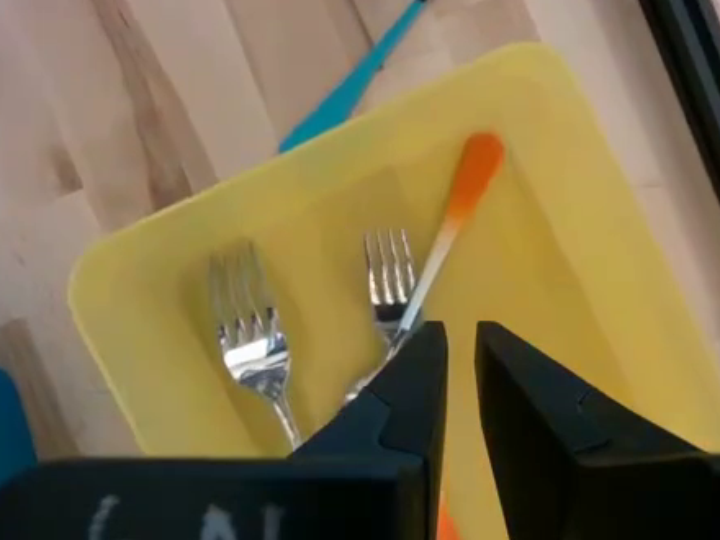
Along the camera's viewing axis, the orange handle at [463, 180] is 24.0 cm out.
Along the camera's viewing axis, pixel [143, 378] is 19.9 cm out.
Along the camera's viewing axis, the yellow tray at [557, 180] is 24.0 cm out.
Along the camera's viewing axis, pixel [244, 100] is 24.8 cm out.
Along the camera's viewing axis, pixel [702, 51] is 22.7 cm out.
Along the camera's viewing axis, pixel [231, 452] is 24.2 cm out.
